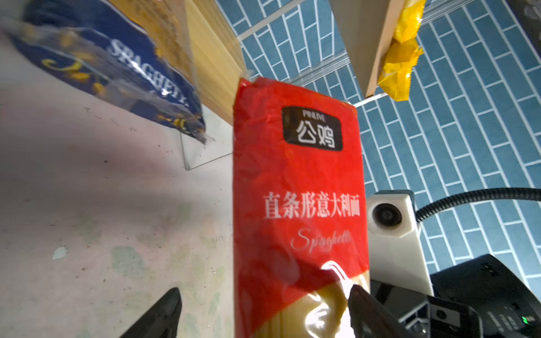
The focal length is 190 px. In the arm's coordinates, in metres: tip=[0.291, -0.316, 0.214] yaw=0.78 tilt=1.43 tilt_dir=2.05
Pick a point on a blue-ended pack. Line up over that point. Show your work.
Blue-ended pack: at (113, 47)
Spot straight below the gripper: (261, 294)
Gap right in the image ~ -0.101 m
Gap up in the image ~ 0.063 m
Image right, in the arm's axes = (cos(yaw), sin(yaw)) = (cos(0.78), sin(0.78)) = (0.711, 0.703)
Image up, in the arm's axes = (-sin(yaw), cos(yaw)) = (-0.703, 0.711)
Move = gap right * image right + gap up * image up = -0.101 * (0.711, 0.703) + 0.063 * (-0.703, 0.711) = (-0.116, -0.026) m
Goal = tip + move = (0.291, -0.316) + (-0.116, -0.026) = (0.175, -0.342) m
Distance to move = sqrt((-0.116)**2 + (-0.026)**2) = 0.119 m
Lined up before the move (within 0.02 m)? 0.119 >= 0.02, so no
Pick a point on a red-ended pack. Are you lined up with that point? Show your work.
Red-ended pack: at (301, 258)
Spot straight below the gripper: (261, 294)
Gap right in the image ~ -0.009 m, ignoring height (the point only appears right of the landing spot because of the viewpoint)
Gap up in the image ~ 0.008 m
Image right, in the arm's axes = (cos(yaw), sin(yaw)) = (cos(0.78), sin(0.78)) = (0.711, 0.703)
Image up, in the arm's axes = (-sin(yaw), cos(yaw)) = (-0.703, 0.711)
Move = gap right * image right + gap up * image up = -0.009 * (0.711, 0.703) + 0.008 * (-0.703, 0.711) = (-0.012, -0.001) m
Goal = tip + move = (0.291, -0.316) + (-0.012, -0.001) = (0.279, -0.317) m
Distance to move = sqrt((-0.012)**2 + (-0.001)**2) = 0.012 m
Lined up (within 0.02 m)? 0.012 < 0.02, so yes
